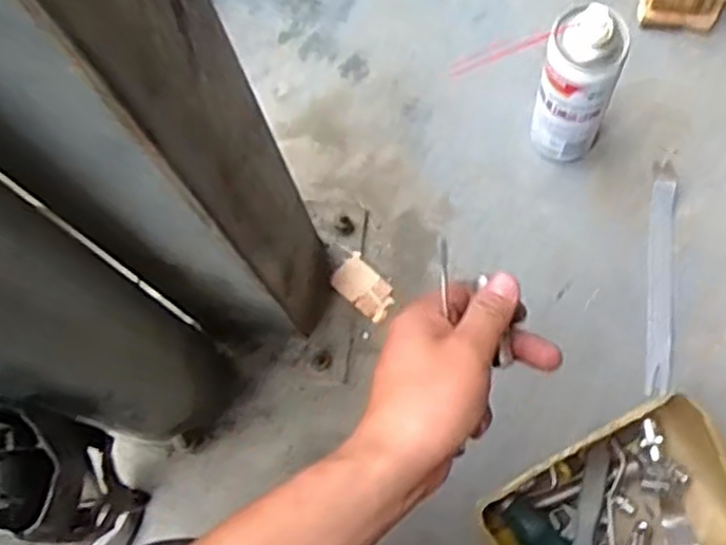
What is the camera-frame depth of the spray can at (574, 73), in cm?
66.5
